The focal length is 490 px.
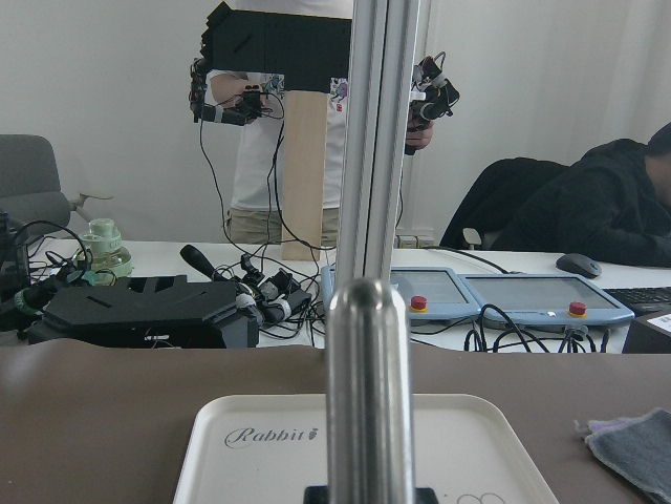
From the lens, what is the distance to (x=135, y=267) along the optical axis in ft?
3.62

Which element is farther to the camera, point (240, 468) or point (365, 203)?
point (365, 203)

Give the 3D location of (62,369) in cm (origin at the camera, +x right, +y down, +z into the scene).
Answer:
(-30.2, 12.6, 53.8)

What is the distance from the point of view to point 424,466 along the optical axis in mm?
440

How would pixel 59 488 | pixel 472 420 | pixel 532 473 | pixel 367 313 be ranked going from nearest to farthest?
1. pixel 367 313
2. pixel 59 488
3. pixel 532 473
4. pixel 472 420

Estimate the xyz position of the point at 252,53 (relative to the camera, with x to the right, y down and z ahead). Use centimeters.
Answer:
(-18.8, -45.2, 109.2)

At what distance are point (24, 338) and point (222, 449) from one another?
50.6 centimetres

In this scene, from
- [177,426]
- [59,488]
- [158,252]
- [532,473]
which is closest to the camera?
[59,488]

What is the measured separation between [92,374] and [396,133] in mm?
420

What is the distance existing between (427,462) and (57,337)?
461mm

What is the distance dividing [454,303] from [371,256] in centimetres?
44.6

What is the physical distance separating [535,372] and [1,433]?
22.69 inches

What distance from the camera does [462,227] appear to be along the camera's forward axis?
1.99 m

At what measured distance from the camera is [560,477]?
440 millimetres

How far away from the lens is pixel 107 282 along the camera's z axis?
872 mm

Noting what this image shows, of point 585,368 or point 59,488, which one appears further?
point 585,368

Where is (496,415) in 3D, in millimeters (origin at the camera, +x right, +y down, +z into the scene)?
(166, 165, 503)

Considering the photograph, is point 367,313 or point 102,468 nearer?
point 367,313

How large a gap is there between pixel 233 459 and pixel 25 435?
0.20 metres

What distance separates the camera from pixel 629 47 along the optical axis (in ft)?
7.36

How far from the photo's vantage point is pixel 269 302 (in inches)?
35.81

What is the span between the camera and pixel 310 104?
1092 mm

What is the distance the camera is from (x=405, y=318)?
4.24 inches
